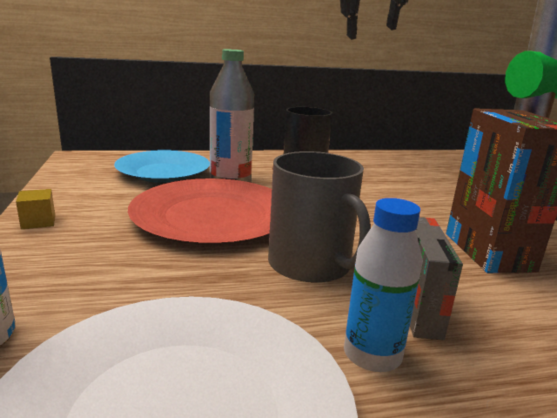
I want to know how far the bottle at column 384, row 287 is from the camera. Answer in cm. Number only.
31.1
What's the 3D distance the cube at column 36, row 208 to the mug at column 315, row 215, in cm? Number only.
32.3
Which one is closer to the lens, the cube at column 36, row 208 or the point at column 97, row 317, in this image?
point at column 97, row 317
